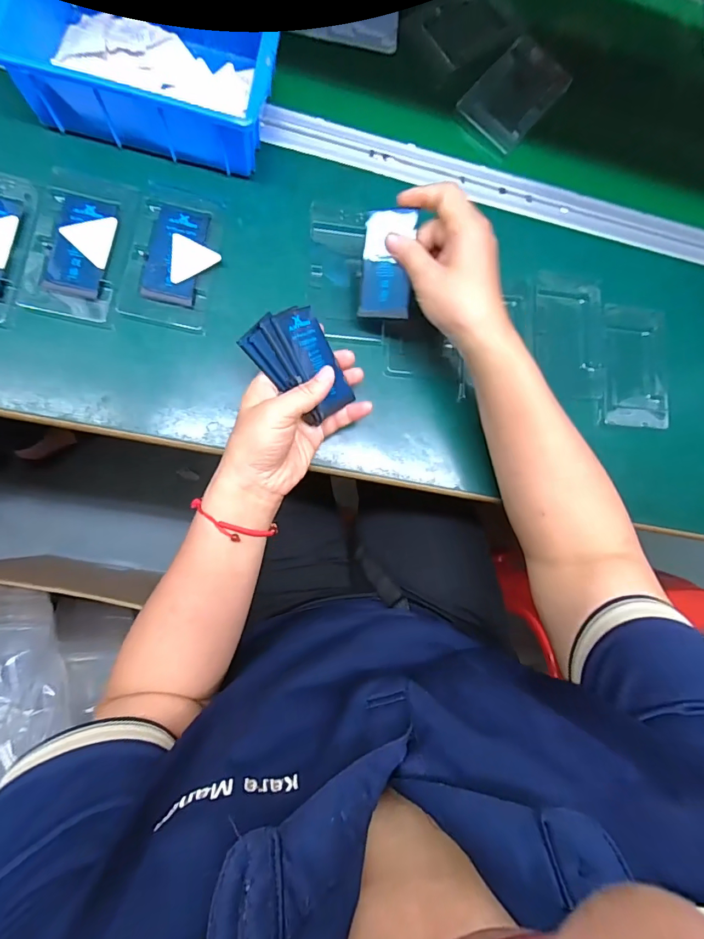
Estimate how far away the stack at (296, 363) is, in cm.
34.0
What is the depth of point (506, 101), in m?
0.44
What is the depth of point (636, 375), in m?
0.43
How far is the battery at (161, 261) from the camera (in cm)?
37.5
